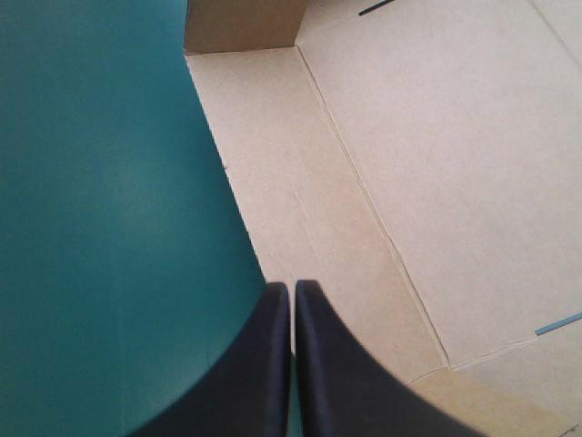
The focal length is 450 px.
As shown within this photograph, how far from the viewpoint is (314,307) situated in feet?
0.326

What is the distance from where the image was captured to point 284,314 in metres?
0.097

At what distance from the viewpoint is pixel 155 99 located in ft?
1.237

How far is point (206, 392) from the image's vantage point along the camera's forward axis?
0.070m

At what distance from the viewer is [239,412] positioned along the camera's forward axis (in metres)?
0.063

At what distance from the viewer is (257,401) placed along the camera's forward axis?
0.066 m

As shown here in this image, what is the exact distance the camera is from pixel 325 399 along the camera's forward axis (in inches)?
2.64

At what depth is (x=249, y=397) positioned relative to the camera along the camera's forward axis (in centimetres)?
6.8
